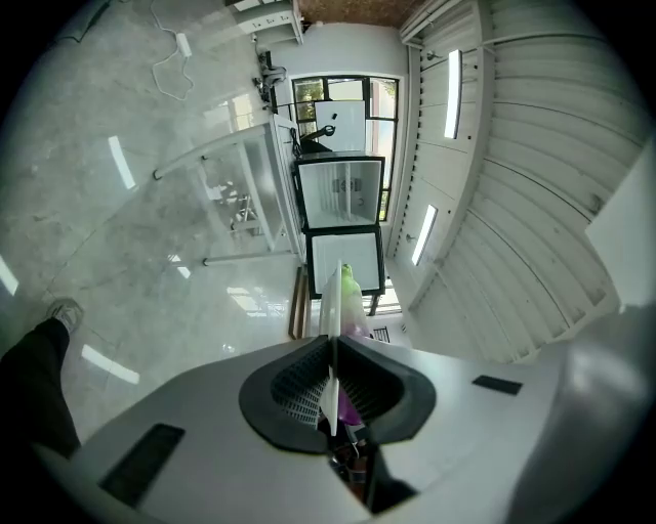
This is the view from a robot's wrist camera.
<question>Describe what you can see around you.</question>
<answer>I'm in a bright indoor space, seen turned on its side, with a shiny grey floor, a ribbed white ceiling with strip lights and a dark-framed window. Black-framed panels stand in front of the window near a white table, and a person's leg and shoe show at one edge. Close to my gripper there is a thin white panel with something green and purple beside it.</answer>
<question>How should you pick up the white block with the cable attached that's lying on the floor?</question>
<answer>I should grip it by the solid block and lift gently, without pulling on the cable.</answer>
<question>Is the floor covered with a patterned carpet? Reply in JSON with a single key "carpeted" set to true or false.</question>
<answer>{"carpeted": false}</answer>
<question>Distance from camera: which is greater, the spot at pixel (356, 117) or the point at pixel (339, 194)?</question>
<answer>the spot at pixel (356, 117)</answer>
<question>From the camera's point of view, is the spot at pixel (281, 285) more than 1 m away?</question>
<answer>Yep.</answer>
